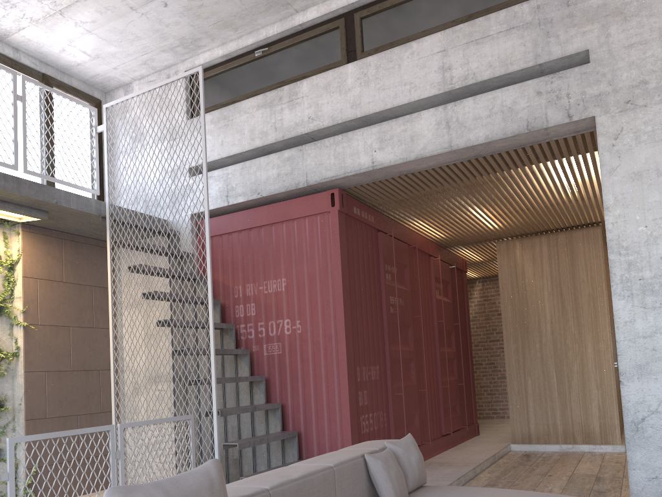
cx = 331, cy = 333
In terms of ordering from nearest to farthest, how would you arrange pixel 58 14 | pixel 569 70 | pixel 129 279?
1. pixel 569 70
2. pixel 58 14
3. pixel 129 279

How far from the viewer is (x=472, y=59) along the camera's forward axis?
507cm

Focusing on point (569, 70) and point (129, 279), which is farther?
point (129, 279)

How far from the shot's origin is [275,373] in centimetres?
612

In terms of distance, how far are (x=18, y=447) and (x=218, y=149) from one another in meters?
3.88

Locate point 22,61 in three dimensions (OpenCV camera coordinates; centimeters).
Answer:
(-348, -307, 640)

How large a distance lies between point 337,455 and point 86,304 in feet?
14.5

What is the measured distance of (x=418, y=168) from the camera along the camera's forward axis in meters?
5.55

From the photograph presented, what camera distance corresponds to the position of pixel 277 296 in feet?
20.2

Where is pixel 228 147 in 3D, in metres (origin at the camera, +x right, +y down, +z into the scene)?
(-1.16, -2.10, 6.39)

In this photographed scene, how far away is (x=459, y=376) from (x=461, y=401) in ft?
1.35

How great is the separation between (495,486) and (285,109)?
4.61 meters

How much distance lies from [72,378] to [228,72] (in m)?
3.94

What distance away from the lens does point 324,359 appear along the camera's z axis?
19.2ft

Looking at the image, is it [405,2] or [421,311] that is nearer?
[405,2]

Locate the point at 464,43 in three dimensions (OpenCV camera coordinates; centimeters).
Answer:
(120, -262, 511)

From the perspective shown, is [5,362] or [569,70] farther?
[5,362]

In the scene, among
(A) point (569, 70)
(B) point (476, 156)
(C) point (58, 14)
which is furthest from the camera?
(C) point (58, 14)

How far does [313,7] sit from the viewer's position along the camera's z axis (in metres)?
5.91

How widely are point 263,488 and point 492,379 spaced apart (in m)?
10.8

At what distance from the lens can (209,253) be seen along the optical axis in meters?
5.18

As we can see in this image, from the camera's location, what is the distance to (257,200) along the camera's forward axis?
6.27 m

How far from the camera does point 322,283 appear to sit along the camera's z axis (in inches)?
231
